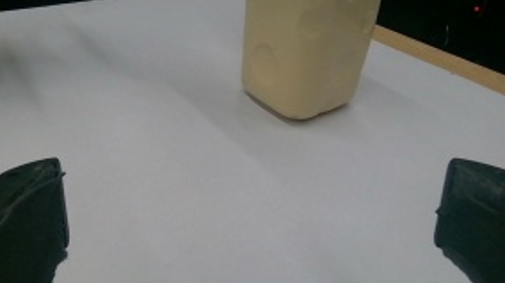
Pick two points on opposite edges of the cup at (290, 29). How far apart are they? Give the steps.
Real size ≈ 9.6 cm
Edges: (245, 18), (366, 48)
Apparent size = sqrt((366 - 245)^2 + (48 - 18)^2) = 125 px
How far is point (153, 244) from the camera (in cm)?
21.6
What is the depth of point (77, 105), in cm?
32.9
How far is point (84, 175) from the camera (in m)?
0.261
